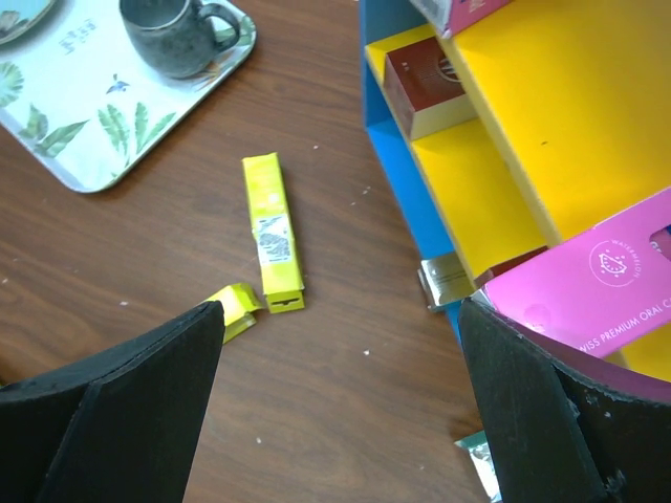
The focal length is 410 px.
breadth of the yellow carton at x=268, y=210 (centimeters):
3.9
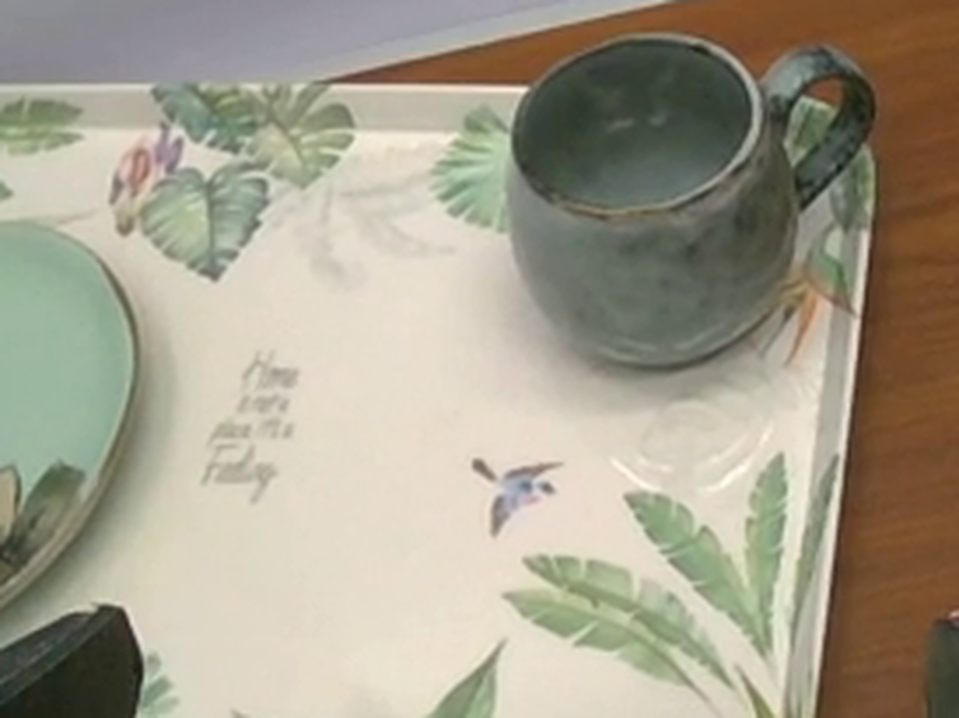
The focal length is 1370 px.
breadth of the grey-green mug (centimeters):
9.3
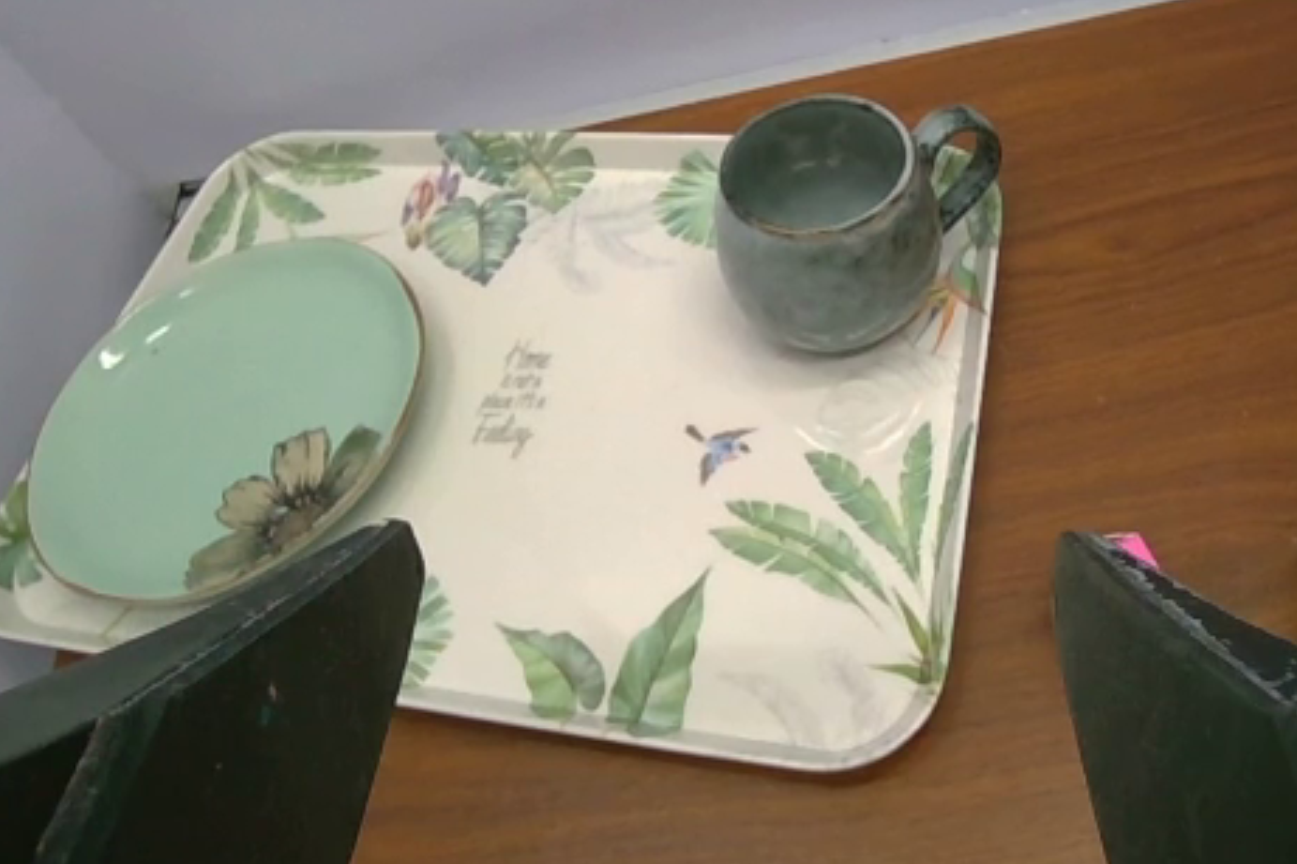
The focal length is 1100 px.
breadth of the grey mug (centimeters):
9.5
